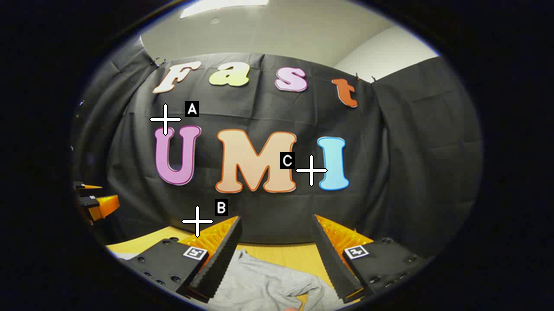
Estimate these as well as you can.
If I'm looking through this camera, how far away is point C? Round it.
Close to 0.67 m.
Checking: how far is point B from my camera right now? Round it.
0.57 m, roughly.
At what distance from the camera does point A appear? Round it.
Looks like 0.55 m.
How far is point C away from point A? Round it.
Somewhere around 0.87 m.
